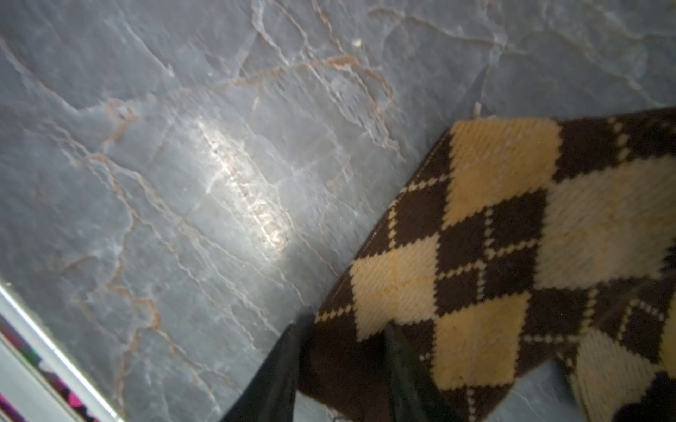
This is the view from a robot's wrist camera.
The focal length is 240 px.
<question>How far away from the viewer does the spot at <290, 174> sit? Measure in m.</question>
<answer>0.086 m</answer>
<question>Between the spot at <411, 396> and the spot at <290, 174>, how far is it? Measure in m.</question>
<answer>0.072 m</answer>
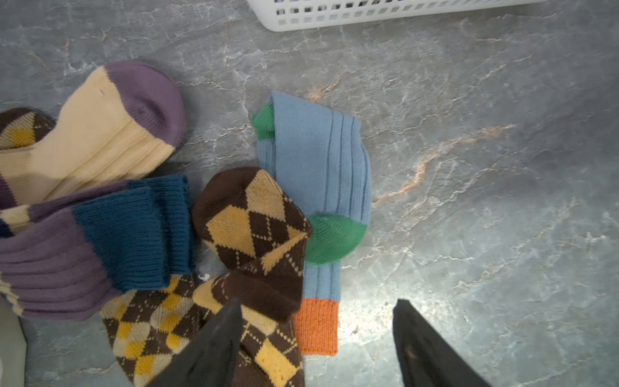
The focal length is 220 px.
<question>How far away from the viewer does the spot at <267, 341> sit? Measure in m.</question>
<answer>0.160 m</answer>
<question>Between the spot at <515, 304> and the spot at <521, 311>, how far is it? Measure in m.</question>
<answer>0.007 m</answer>
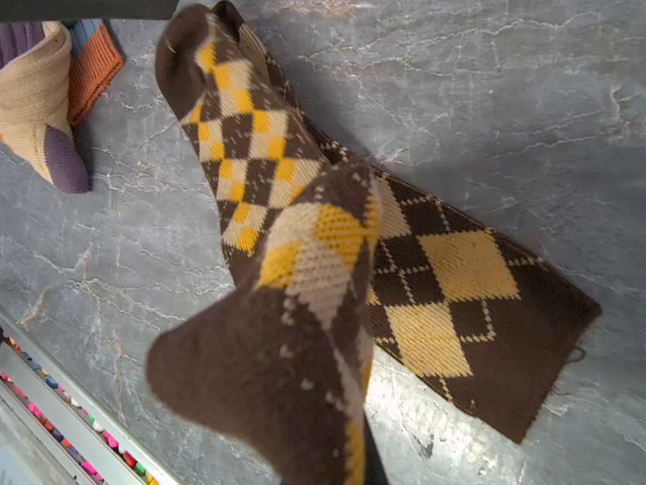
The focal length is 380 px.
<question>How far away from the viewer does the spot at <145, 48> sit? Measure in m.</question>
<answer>0.279 m</answer>
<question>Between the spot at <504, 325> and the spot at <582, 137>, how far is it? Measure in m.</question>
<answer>0.085 m</answer>
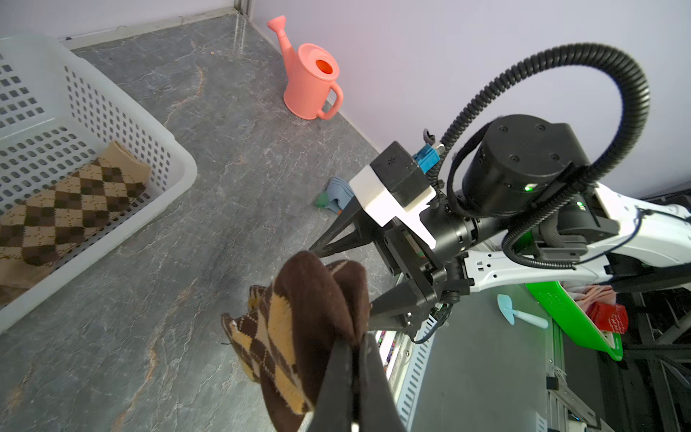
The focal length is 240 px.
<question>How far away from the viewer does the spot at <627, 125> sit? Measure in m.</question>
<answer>0.124 m</answer>
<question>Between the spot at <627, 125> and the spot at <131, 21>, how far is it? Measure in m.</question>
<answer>0.737 m</answer>
